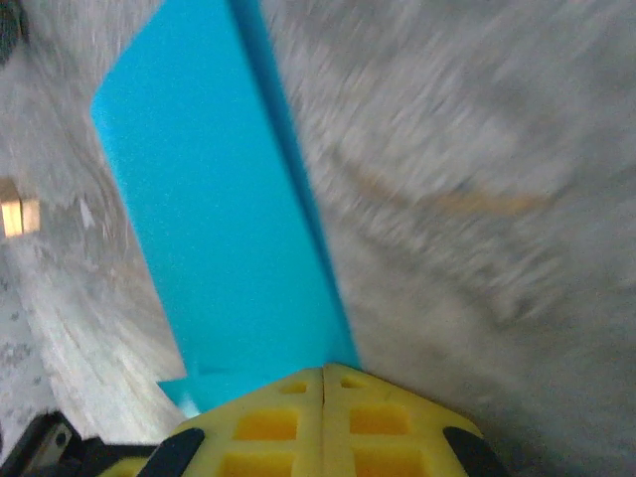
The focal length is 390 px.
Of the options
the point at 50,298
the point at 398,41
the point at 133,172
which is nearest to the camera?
the point at 398,41

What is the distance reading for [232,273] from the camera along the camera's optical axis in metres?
0.11

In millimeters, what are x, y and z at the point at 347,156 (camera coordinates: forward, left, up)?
(73, -5, 16)

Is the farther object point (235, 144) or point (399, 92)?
point (235, 144)

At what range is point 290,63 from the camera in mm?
77

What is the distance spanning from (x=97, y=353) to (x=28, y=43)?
21.0cm

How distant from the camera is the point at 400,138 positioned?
6.5 cm

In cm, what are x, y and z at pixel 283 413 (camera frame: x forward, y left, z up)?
(7.1, 0.7, -3.2)

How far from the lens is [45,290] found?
398mm

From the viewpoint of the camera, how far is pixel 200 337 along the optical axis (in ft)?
0.47

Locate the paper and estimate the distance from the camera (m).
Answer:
(219, 229), 0.113 m

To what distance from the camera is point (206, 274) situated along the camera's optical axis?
0.13 metres

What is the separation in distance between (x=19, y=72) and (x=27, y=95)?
1.4cm

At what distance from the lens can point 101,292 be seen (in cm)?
23.3

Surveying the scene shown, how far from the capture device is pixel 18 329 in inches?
24.67

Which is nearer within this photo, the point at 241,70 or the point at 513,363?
the point at 513,363

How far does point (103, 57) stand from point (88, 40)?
0.045 ft

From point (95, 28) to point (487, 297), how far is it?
15.8 centimetres
